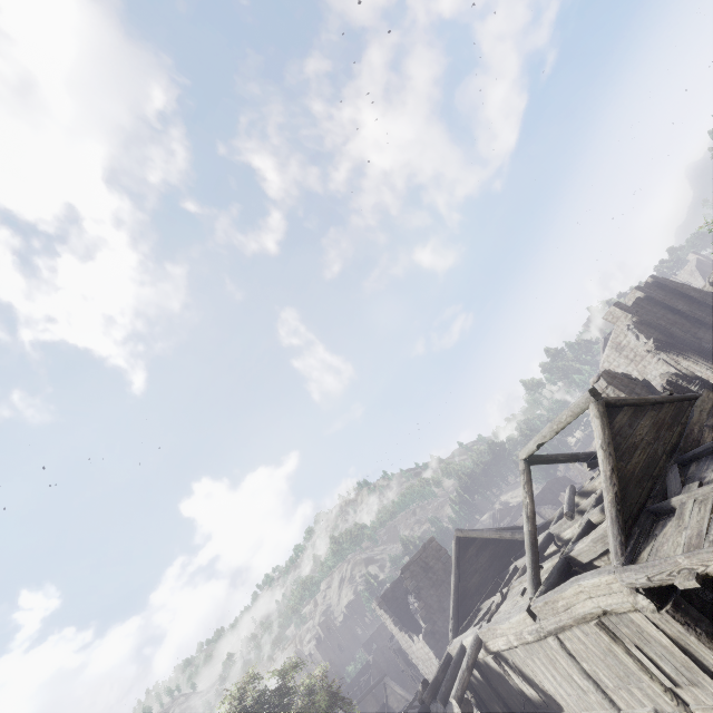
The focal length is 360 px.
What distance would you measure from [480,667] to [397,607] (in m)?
17.7

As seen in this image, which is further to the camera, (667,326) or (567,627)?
(667,326)

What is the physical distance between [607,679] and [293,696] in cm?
1708

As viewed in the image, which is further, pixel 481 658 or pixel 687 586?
pixel 481 658

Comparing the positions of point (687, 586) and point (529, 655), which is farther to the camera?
point (529, 655)

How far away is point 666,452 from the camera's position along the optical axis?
10.8 m

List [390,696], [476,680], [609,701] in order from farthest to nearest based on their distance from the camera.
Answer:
[390,696], [476,680], [609,701]

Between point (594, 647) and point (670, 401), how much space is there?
808 cm

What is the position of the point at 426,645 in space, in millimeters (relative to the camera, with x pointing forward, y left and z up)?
(25203, -4922, -20438)

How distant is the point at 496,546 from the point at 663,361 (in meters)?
15.6

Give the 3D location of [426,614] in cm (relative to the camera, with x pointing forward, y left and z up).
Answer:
(2634, -515, -1906)

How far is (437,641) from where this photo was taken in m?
25.3

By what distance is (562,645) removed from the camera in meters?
10.7

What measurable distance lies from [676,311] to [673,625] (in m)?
30.4

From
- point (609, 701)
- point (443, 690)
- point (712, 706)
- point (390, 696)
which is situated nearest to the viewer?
point (712, 706)

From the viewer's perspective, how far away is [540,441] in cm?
1397

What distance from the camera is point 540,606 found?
1081 centimetres

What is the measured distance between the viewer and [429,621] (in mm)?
26094

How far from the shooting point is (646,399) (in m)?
12.0

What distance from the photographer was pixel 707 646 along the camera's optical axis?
7043 millimetres

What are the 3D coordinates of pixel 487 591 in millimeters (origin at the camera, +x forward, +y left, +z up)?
(19953, -7327, -13125)

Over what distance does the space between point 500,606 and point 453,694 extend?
3767 millimetres

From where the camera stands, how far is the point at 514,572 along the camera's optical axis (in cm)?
1838
